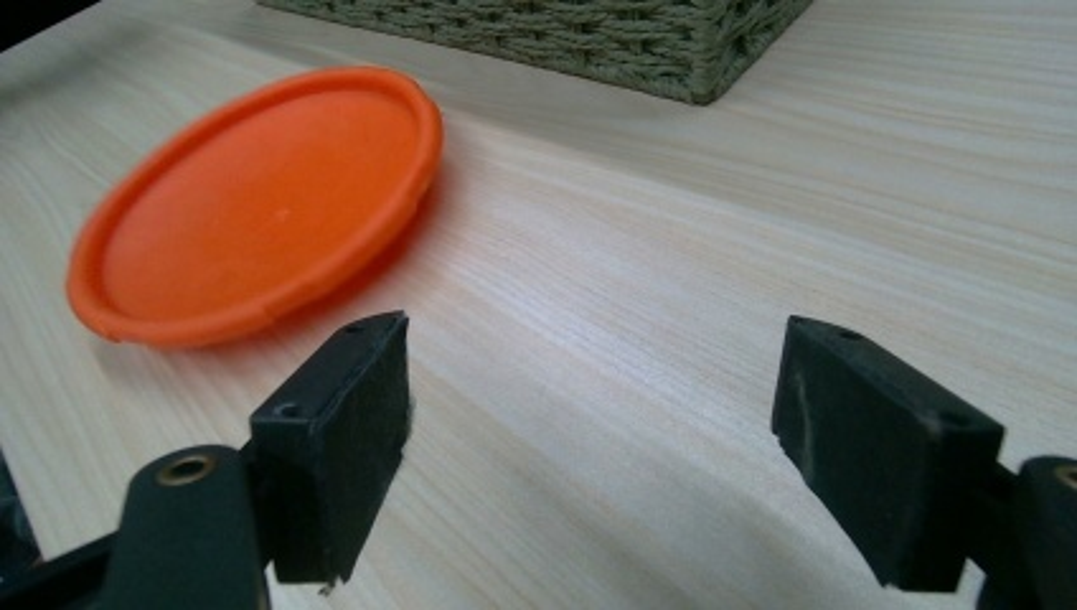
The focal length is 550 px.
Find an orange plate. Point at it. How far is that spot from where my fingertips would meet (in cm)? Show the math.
Where the fingertips would meet: pixel (581, 337), depth ≈ 11.2 cm
Orange plate: pixel (267, 202), depth ≈ 22.9 cm
Ahead = object depth - fingertip depth = 22.9 - 11.2 = 11.7 cm
Right of the fingertips ≈ -12.1 cm
Down from the fingertips ≈ -4.9 cm
Straight-line distance = sqrt(ahead^2 + right^2 + down^2) = sqrt(11.7^2 + (-12.1)^2 + (-4.9)^2) = 17.5 cm
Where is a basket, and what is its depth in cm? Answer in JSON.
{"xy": [664, 47], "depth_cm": 20.4}
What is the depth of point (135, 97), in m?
0.353
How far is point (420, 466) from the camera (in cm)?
14.6
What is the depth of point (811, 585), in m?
0.109
